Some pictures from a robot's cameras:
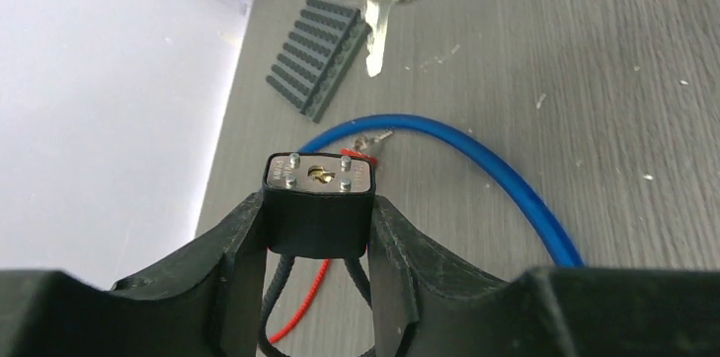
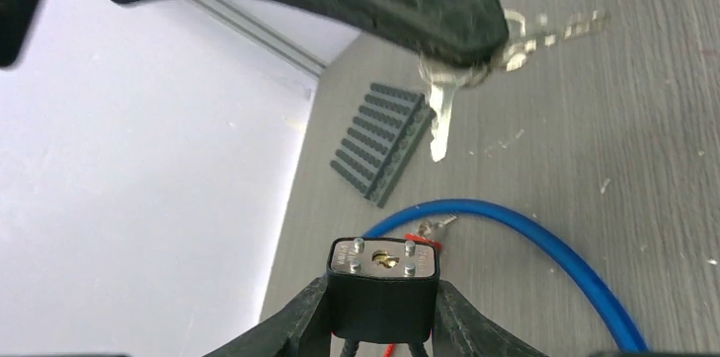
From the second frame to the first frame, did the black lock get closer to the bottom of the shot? no
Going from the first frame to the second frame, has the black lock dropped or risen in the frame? dropped
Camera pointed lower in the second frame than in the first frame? no
